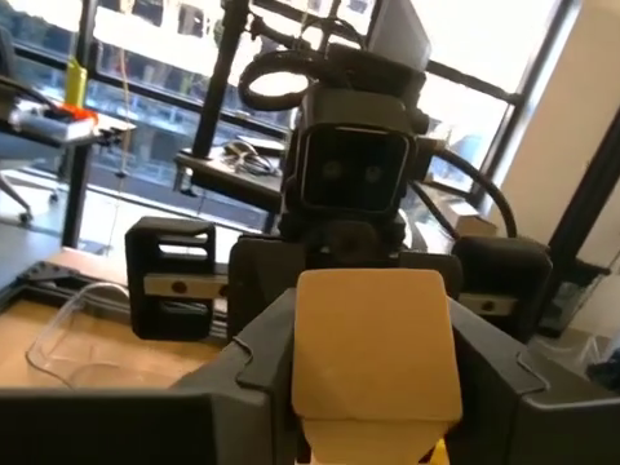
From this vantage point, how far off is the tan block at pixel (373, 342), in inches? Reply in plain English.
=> The distance between the lens and the tan block at pixel (373, 342) is 3.0 inches.
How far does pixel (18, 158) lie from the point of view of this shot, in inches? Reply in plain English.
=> Relative to the camera, pixel (18, 158) sits at a depth of 104.3 inches.
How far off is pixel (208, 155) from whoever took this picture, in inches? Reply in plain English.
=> From the lens, pixel (208, 155) is about 45.0 inches away.
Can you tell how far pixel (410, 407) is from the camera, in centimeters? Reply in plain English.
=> Pixel (410, 407) has a depth from the camera of 7.0 centimeters.
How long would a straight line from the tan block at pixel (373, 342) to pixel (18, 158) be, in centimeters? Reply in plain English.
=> The estimated distance from pixel (18, 158) to the tan block at pixel (373, 342) is 318.3 centimeters.
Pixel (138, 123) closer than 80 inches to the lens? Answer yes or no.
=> No.
